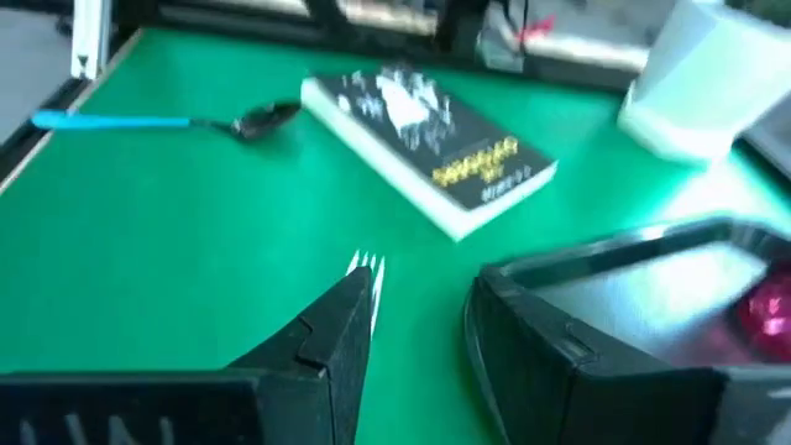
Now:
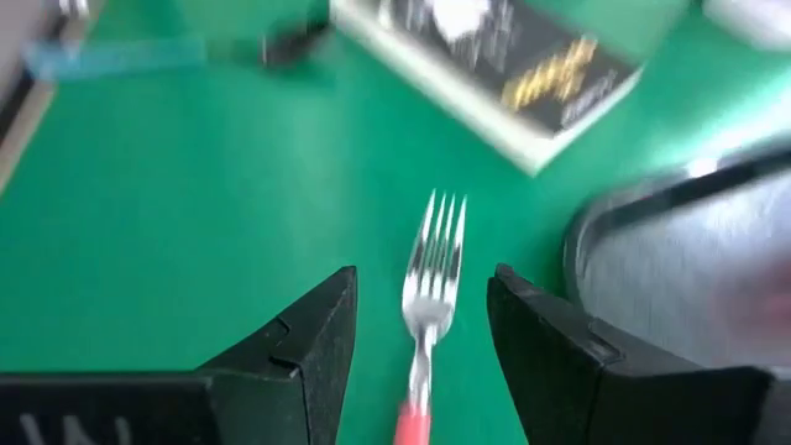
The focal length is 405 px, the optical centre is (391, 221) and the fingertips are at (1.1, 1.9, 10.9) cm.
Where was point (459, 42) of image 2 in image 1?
[404, 130]
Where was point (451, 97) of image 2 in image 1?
[393, 172]
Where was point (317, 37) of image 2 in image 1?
[285, 114]
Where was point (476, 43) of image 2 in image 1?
[419, 133]
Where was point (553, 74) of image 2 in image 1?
[480, 162]
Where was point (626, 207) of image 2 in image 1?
[546, 268]
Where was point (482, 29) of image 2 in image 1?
[427, 120]
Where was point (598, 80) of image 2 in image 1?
[518, 169]
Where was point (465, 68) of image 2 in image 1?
[407, 151]
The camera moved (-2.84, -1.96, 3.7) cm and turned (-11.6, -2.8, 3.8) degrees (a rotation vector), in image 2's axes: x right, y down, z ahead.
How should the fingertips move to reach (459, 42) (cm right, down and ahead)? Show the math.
Same point in image 1: (404, 130)
Lens distortion: small
With the camera's turn undone = (404, 130) rotated by (11.6, 2.8, -3.8) degrees = (416, 37)
Parallax in x = 416 − 459 = -43 px
Pixels from centre = 416 − 391 = 25 px
Depth = (focal length × move right − pixels from centre × move ahead) ÷ parallax = (405 × (-2.84) − 25 × 3.7) ÷ (-43) = (-1150.2 − 92.5) ÷ (-43) = -1242.7 ÷ (-43) = 28.9 cm
Right of the camera = (x − centre x) × depth ÷ focal length = (459 − 391) × 28.9 ÷ 405 = 4.9 cm
Down from the camera = (y − centre y) × depth ÷ focal length = (42 − 221) × 28.9 ÷ 405 = -12.8 cm
Offset = (right, down, depth) − fingertips = (4.9, -12.8, 28.9) − (1.1, 1.9, 10.9) = (3.8, -14.7, 18.0) cm
Between the fingers? no
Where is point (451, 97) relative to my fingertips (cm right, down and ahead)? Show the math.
Same point in image 1: (393, 172)
Lens distortion: small
With the camera's turn undone = (393, 172) rotated by (11.6, 2.8, -3.8) degrees = (407, 85)
Parallax in x = 407 − 451 = -44 px
Pixels from centre = 407 − 391 = 16 px
Depth = (focal length × move right − pixels from centre × move ahead) ÷ parallax = (405 × (-2.84) − 16 × 3.7) ÷ (-44) = (-1150.2 − 59.2) ÷ (-44) = -1209.4 ÷ (-44) = 27.5 cm
Right of the camera = (x − centre x) × depth ÷ focal length = (451 − 391) × 27.5 ÷ 405 = 4.1 cm
Down from the camera = (y − centre y) × depth ÷ focal length = (97 − 221) × 27.5 ÷ 405 = -8.4 cm
Offset = (right, down, depth) − fingertips = (4.1, -8.4, 27.5) − (1.1, 1.9, 10.9) = (3.0, -10.3, 16.6) cm
Between the fingers? no
